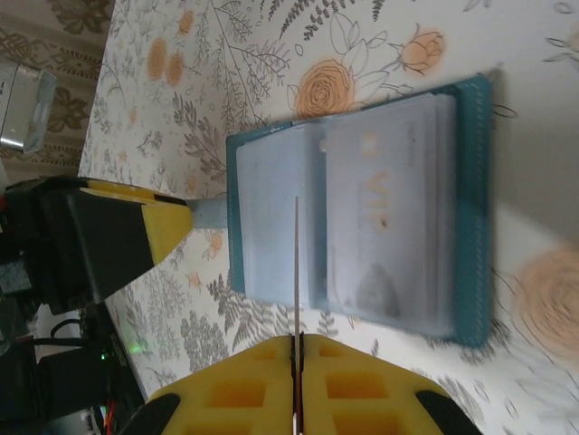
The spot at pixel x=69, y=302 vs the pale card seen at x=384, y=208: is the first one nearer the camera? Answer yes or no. No.
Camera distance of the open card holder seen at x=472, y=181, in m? 0.133 metres.
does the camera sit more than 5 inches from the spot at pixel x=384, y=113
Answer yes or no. Yes.
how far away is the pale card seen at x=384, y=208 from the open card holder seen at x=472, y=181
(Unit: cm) Somewhere around 3.7 centimetres.
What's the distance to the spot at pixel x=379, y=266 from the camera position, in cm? It's about 15.6 centimetres away.
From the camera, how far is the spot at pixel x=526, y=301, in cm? 12.8 centimetres, roughly.
